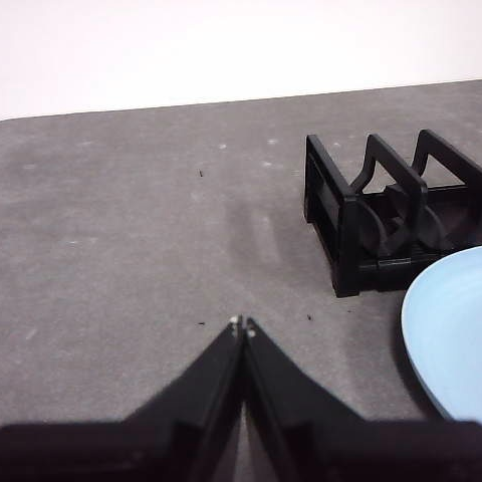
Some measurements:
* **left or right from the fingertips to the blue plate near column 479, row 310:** right
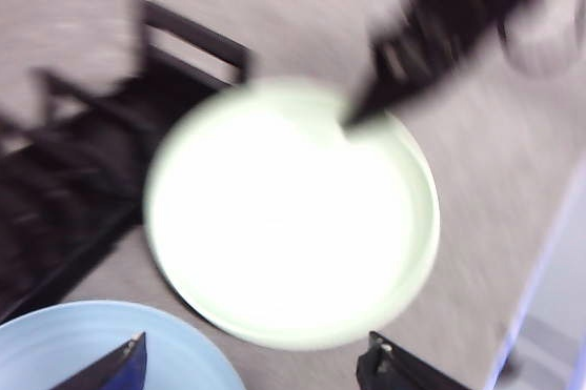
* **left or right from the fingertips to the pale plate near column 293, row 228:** right
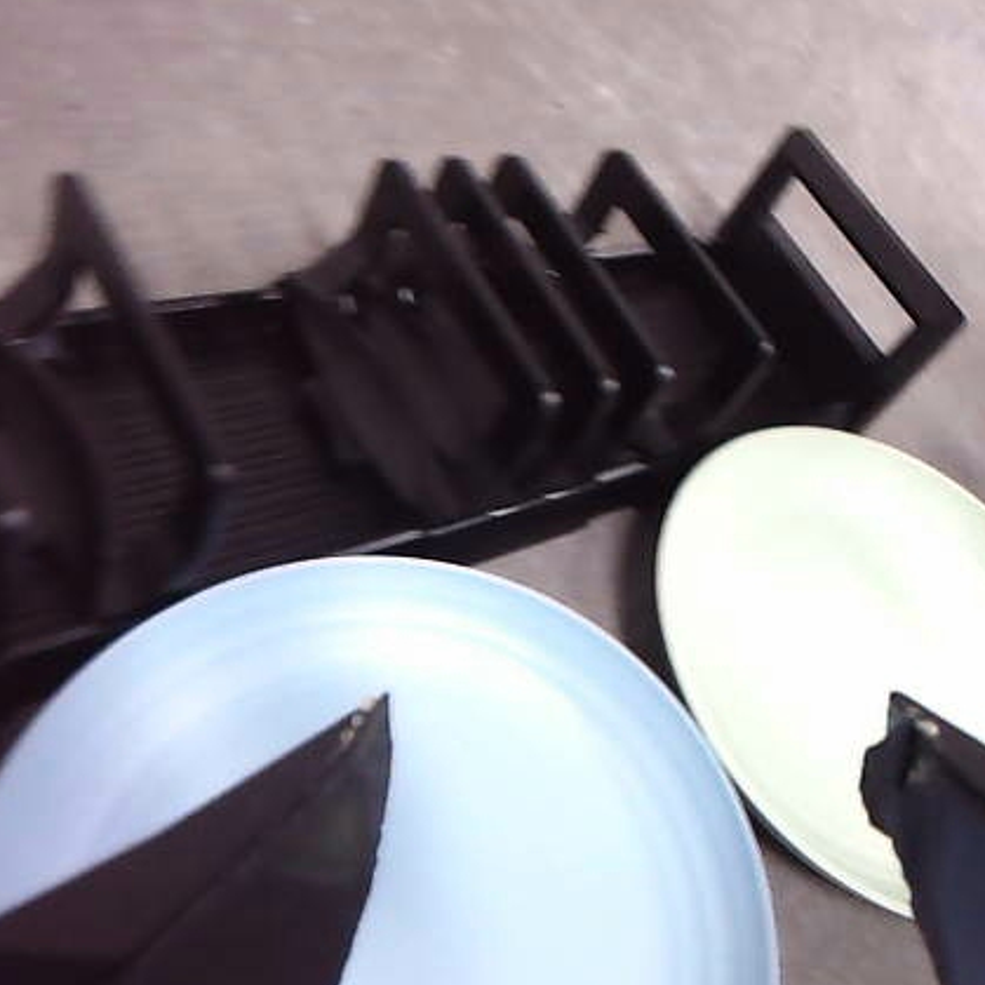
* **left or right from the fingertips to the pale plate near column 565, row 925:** left
